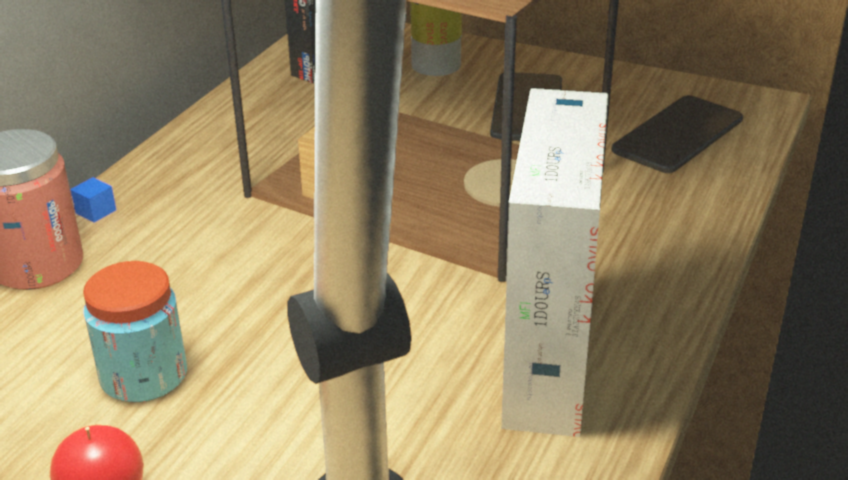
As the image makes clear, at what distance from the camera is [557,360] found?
82.9 cm

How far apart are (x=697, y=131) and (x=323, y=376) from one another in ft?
2.29

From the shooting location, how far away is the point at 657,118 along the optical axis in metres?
1.26

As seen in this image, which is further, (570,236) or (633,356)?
(633,356)

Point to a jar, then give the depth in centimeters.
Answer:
[134, 331], 86.0 centimeters

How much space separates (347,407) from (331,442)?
0.04m

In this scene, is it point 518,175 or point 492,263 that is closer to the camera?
point 518,175

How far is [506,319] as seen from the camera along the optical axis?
0.82m

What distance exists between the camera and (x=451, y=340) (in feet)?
3.16

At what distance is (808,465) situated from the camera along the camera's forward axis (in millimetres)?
2085

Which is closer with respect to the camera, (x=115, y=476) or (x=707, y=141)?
(x=115, y=476)

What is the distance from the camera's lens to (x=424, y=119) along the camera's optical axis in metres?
1.27

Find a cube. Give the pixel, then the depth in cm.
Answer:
(93, 200), 110.8 cm

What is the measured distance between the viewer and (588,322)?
0.81 metres

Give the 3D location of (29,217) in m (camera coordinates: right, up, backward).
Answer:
(-0.337, 0.019, -0.984)

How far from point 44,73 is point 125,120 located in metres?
0.15

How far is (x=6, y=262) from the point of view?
1.01 metres

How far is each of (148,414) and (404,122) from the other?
0.50 m

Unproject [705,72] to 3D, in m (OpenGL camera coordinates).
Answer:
(0.363, 0.216, -1.488)
